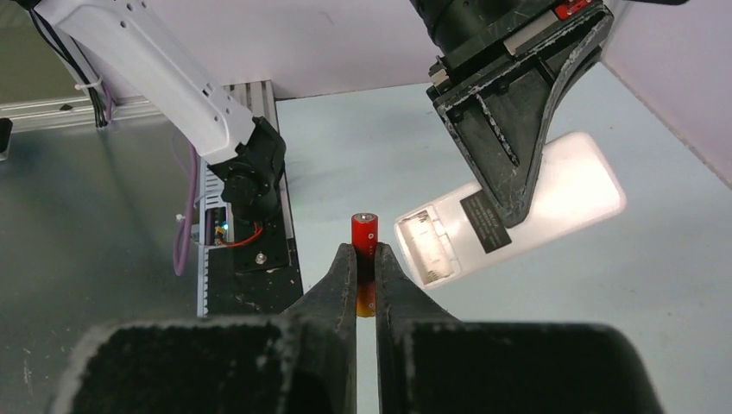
Query: How far apart, point to point, are the small black label at (491,233) and the orange-red battery at (364,220) in mm? Digits only.
Result: 117
